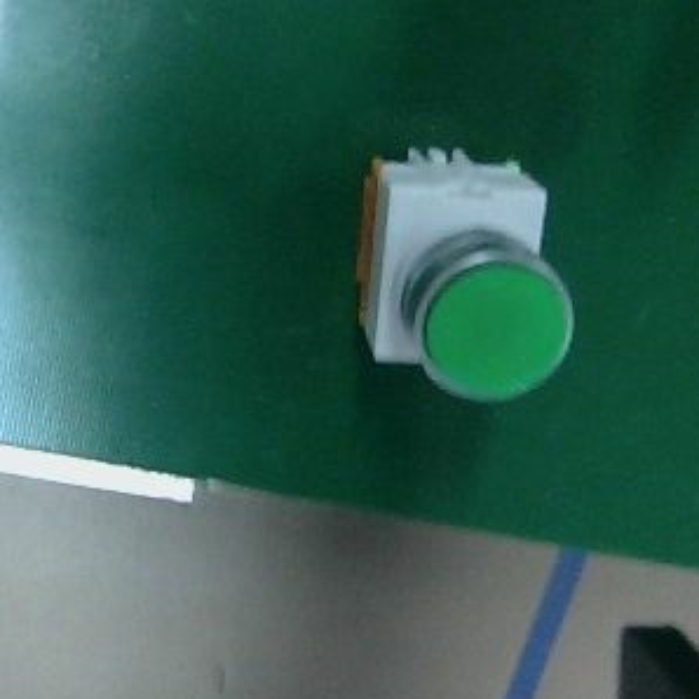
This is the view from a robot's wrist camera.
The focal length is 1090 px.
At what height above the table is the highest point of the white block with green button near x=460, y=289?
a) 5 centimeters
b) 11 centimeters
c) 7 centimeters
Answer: b
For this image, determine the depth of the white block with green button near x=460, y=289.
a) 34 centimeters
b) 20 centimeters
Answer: b
